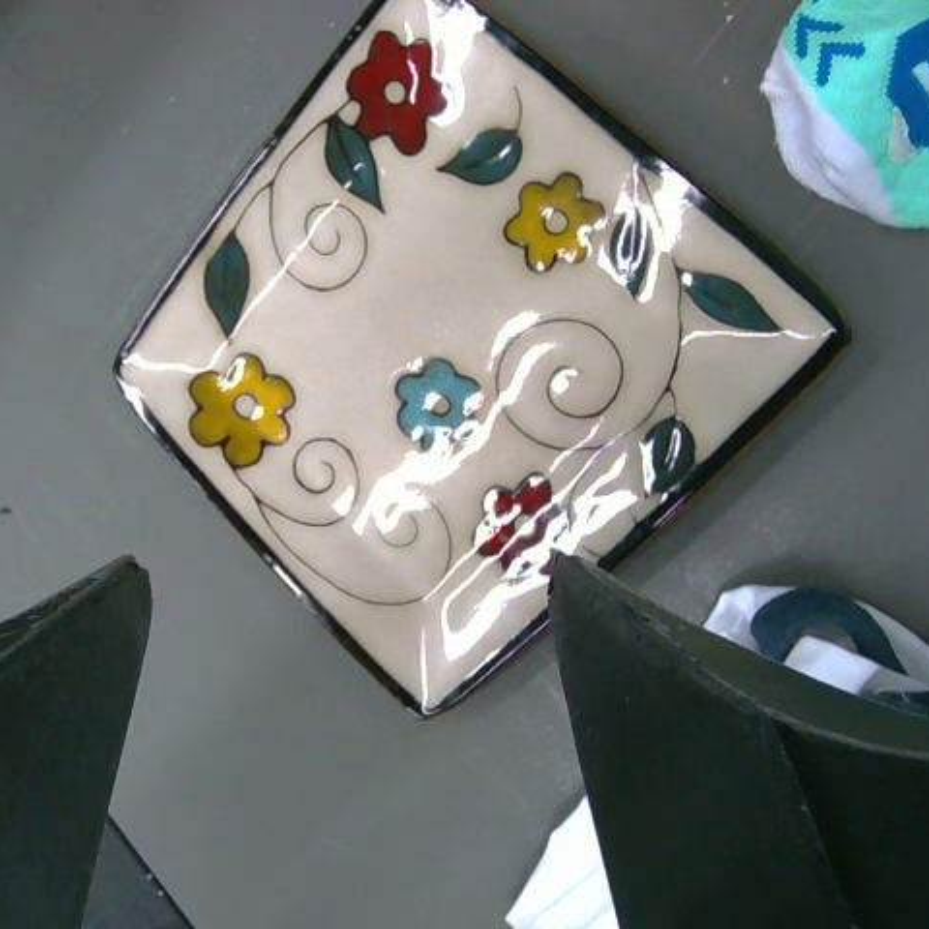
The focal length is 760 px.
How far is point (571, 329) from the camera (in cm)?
27.8
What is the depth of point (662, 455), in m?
0.27
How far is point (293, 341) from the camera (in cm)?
31.7
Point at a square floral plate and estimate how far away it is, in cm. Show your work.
Location: (459, 339)
Edge pixels: (248, 535), (640, 144)
Apparent size = sqrt((640 - 248)^2 + (535 - 144)^2) = 554 px
Physical size: about 21.0 cm
Distance = focal length * physical size / apparent size = 760 * 21.0 / 554 = 28.8 cm
